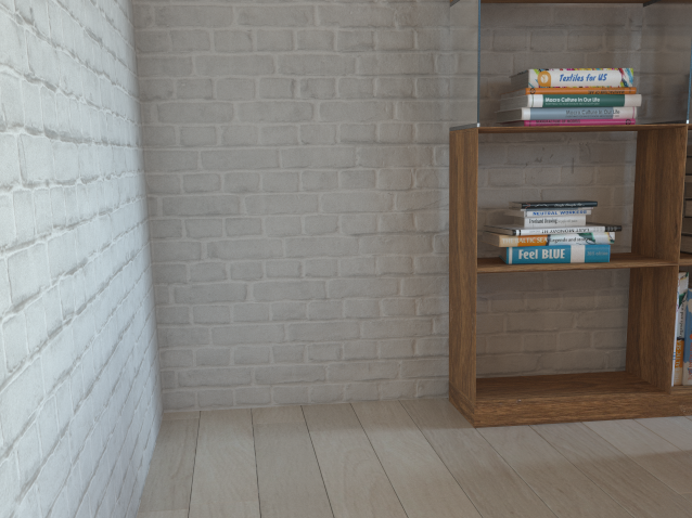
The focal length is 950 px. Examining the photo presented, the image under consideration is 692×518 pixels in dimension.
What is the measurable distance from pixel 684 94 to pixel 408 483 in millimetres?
1486

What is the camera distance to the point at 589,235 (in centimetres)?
304

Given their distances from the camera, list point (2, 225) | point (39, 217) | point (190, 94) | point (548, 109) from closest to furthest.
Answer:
point (2, 225)
point (39, 217)
point (548, 109)
point (190, 94)

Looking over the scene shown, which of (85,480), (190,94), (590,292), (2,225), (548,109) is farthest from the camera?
(590,292)

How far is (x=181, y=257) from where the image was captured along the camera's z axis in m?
3.23

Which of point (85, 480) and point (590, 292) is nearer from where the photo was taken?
point (85, 480)

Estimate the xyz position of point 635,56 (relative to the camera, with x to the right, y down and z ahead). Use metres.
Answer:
(0.99, -0.68, 3.35)

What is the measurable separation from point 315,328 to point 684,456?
131 centimetres

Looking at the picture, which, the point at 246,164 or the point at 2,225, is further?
the point at 246,164

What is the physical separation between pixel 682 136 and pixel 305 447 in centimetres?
150

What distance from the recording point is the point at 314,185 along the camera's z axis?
3260mm

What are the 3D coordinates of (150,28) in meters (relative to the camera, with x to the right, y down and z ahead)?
(-0.62, -0.72, 3.15)

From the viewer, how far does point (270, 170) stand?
324cm

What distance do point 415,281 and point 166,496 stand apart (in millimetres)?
1287

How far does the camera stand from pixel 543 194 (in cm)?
336

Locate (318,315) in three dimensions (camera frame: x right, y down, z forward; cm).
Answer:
(-10, 20, 330)

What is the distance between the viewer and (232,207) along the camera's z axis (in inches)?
127

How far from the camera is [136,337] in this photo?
255 centimetres

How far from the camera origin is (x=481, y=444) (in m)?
2.79

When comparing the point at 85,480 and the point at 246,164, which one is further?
the point at 246,164

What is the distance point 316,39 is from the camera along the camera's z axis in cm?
322

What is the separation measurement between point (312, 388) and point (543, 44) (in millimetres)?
1404

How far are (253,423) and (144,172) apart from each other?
886mm
